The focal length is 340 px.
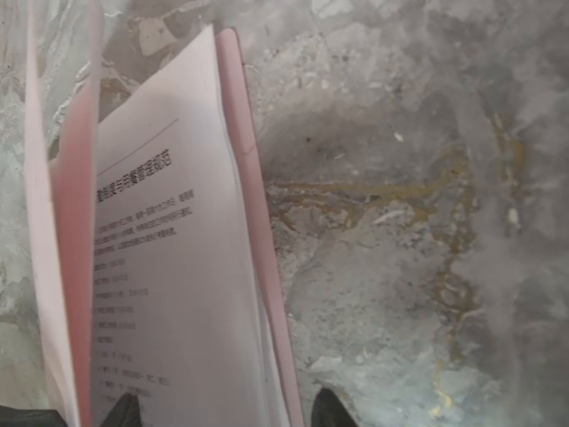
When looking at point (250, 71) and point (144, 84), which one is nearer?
point (250, 71)

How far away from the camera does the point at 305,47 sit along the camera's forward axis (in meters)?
0.137

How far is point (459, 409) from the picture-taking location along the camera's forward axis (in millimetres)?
115

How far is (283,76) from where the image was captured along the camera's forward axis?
143 mm

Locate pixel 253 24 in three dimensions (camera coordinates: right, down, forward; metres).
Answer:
(-0.015, -0.077, 0.150)

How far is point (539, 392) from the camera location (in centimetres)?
10.5

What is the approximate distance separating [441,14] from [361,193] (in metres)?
0.055

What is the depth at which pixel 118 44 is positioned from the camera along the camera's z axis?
0.209 meters

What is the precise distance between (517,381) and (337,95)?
97 mm

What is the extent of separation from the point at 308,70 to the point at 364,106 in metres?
0.027

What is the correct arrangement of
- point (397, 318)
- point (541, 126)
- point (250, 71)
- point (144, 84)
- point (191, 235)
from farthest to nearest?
1. point (144, 84)
2. point (191, 235)
3. point (250, 71)
4. point (397, 318)
5. point (541, 126)

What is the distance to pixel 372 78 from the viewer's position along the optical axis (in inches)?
4.90

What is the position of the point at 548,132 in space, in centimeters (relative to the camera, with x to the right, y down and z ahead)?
(6.5, -1.9, 10.2)

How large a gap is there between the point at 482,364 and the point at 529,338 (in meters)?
0.014

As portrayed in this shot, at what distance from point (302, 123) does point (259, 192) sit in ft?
0.106

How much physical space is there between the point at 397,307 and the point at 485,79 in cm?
6.8

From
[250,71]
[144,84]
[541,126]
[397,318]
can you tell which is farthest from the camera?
[144,84]

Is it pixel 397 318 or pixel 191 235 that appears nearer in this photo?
pixel 397 318

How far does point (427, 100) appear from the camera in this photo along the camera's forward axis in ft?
0.381

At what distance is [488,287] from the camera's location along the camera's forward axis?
0.110 m

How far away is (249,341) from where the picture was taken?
151 millimetres

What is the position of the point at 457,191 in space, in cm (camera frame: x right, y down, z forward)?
(4.9, -0.6, 11.3)

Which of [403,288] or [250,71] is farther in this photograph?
[250,71]
